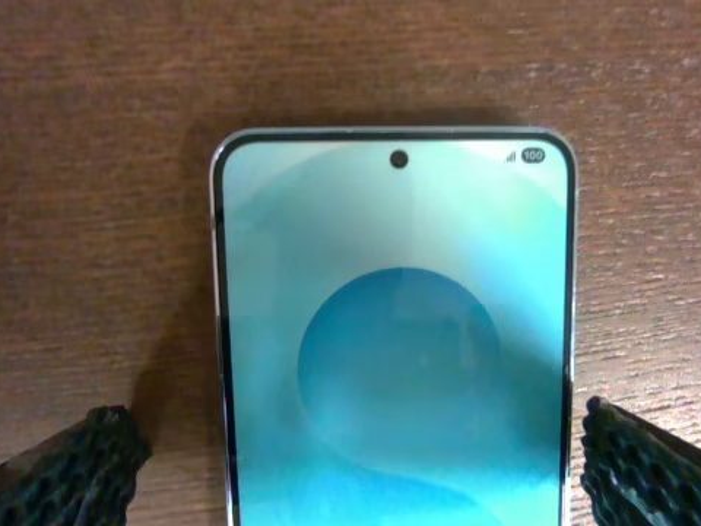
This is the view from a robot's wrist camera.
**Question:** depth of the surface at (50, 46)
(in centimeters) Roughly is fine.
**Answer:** 9 centimeters from the camera.

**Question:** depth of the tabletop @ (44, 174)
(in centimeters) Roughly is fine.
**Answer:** 10 centimeters from the camera.

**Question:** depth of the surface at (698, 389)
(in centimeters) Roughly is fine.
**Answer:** 11 centimeters from the camera.

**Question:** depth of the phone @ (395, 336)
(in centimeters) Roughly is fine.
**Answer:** 9 centimeters from the camera.

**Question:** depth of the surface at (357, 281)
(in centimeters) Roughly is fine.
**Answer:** 9 centimeters from the camera.

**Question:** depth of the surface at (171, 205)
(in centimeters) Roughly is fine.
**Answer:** 10 centimeters from the camera.

